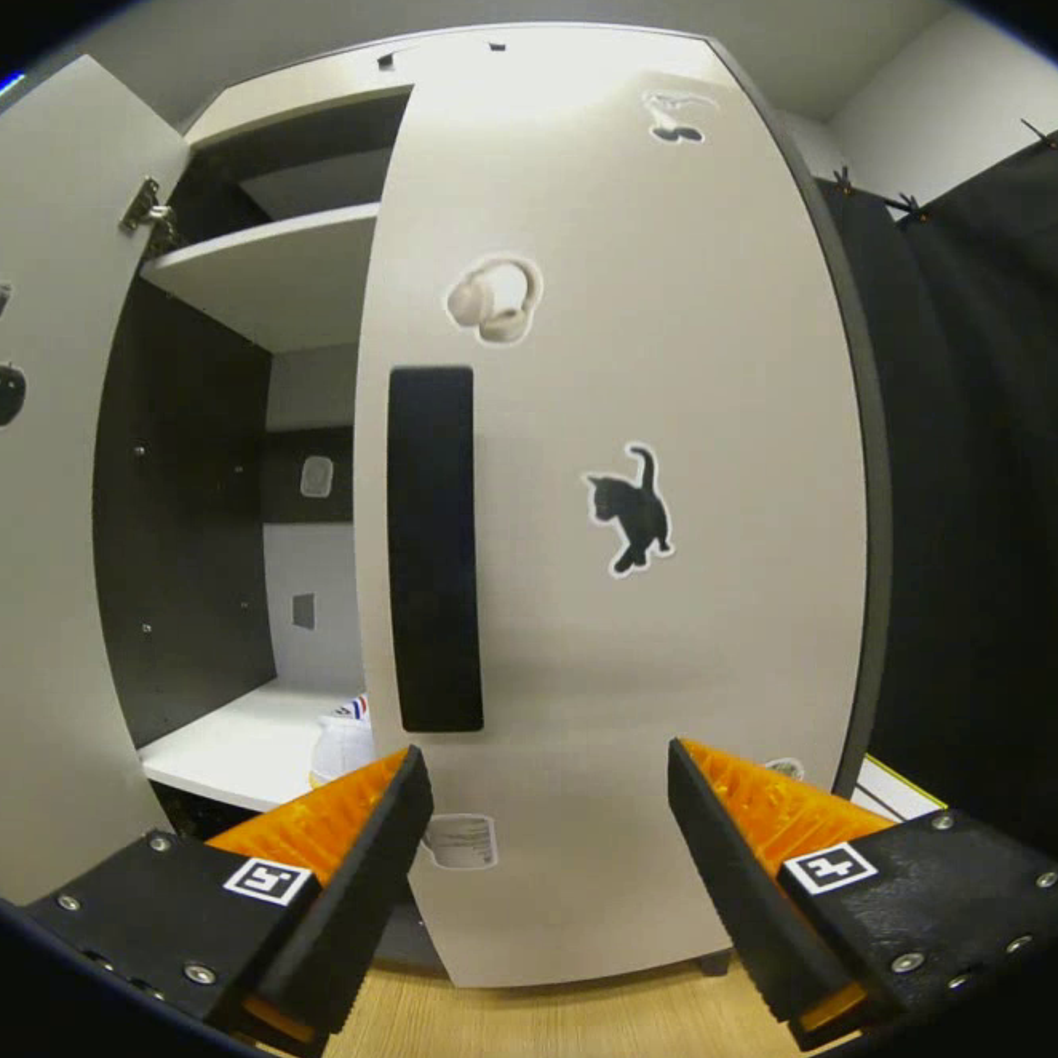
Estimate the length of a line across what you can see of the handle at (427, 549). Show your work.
Actual size ≈ 2.8 cm
Endpoints: (388, 551), (475, 548)
Size in the image = sqrt((475 - 388)^2 + (551 - 548)^2) = 87 px
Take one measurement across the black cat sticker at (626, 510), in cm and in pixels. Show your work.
Actual size ≈ 3.3 cm
Endpoints: (590, 519), (665, 502)
Size in the image = sqrt((665 - 590)^2 + (519 - 502)^2) = 77 px
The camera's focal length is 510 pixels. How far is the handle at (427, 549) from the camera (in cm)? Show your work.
Distance = focal length * actual size / size in the image = 510 * 2.8 / 87 = 16.4 cm
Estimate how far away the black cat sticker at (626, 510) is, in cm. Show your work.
Distance = focal length * actual size / size in the image = 510 * 3.3 / 77 = 21.9 cm
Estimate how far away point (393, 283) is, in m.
0.205
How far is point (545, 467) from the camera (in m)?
0.205
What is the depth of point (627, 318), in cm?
21.4
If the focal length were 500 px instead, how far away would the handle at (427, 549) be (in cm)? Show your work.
Distance = focal length * actual size / size in the image = 500 * 2.8 / 87 = 16.1 cm
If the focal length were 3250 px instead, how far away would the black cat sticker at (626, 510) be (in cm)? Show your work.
Distance = focal length * actual size / size in the image = 3250 * 3.3 / 77 = 139.3 cm
